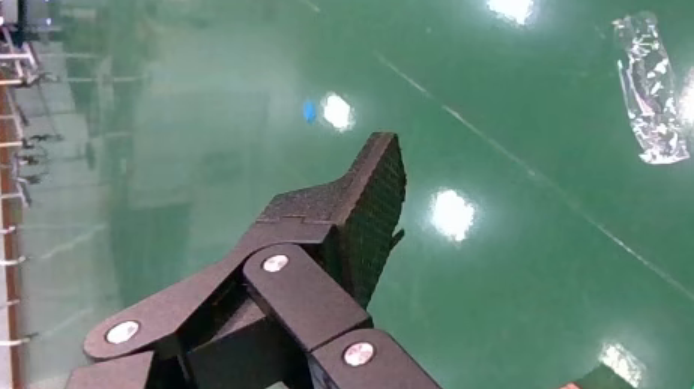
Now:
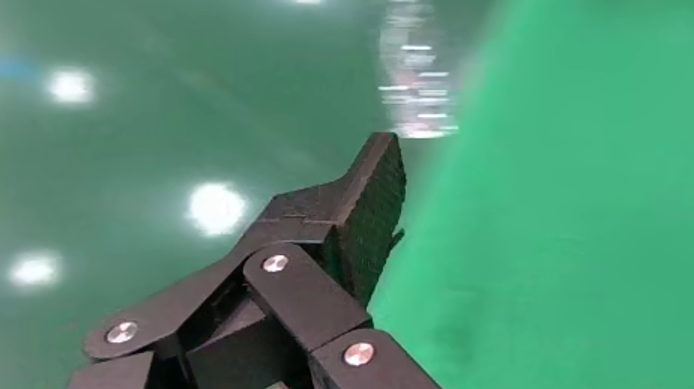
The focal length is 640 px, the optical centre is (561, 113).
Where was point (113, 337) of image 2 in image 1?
on the gripper
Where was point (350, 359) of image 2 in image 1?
on the gripper
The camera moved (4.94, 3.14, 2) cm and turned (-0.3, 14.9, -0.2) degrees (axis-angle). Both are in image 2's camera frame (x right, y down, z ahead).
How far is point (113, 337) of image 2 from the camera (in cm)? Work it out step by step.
In image 1: it moves with the camera, so can't triangulate
Depth ≈ 9.2 cm
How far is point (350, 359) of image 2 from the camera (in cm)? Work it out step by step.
In image 1: it moves with the camera, so can't triangulate
Depth ≈ 8.3 cm
